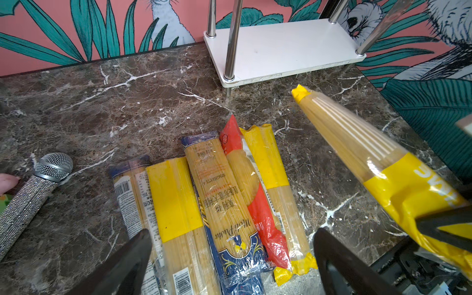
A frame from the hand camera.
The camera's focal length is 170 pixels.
(1) How wide does the hand have to open to take the red-ended pack @ (238, 154)?
Solution: about 4.7 centimeters
(2) Checking: how far is the red-ended pack @ (238, 154) from my camera right now?
Solution: about 35.2 centimeters
(3) The pasta pack @ (235, 241) is how far from the camera?
Solution: about 27.8 centimeters
